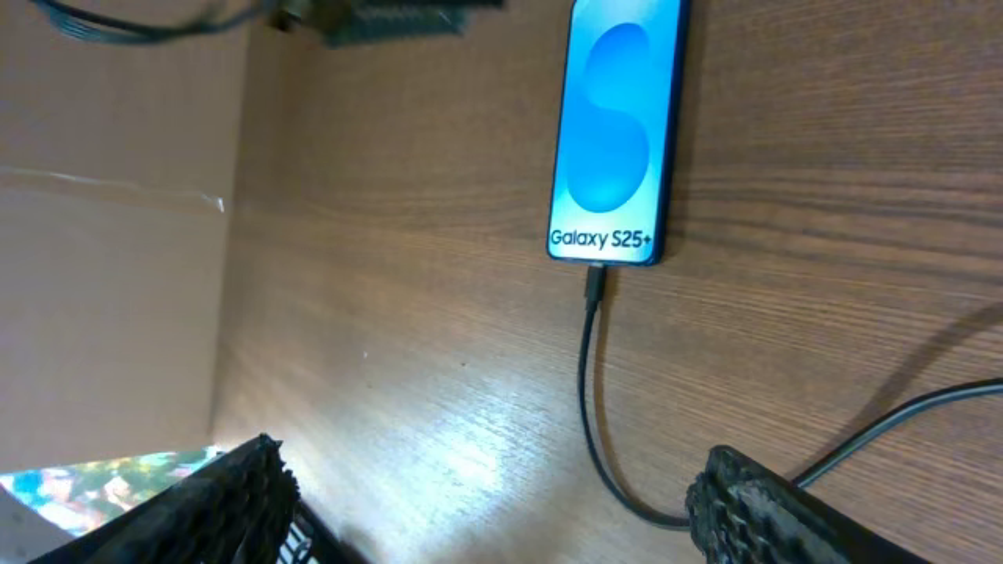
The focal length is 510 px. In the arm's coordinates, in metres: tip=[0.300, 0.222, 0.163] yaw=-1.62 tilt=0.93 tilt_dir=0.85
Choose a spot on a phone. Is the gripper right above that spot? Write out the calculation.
Phone: at (629, 32)
Where the gripper would land: (794, 391)
Offset right in the picture ≈ -0.069 m
Offset up in the picture ≈ 0.186 m
Picture right, in the arm's axes = (cos(yaw), sin(yaw)) = (cos(-1.62), sin(-1.62)) = (-0.049, -0.999)
Picture up, in the arm's axes = (-sin(yaw), cos(yaw)) = (0.999, -0.049)
Move = offset right * picture right + offset up * picture up = -0.069 * (-0.049, -0.999) + 0.186 * (0.999, -0.049) = (0.189, 0.060) m
Goal = tip + move = (0.300, 0.222) + (0.189, 0.060) = (0.489, 0.282) m
Length of the move = sqrt(0.189^2 + 0.060^2) = 0.198 m
Lined up (within 0.02 m)? 0.198 >= 0.02, so no
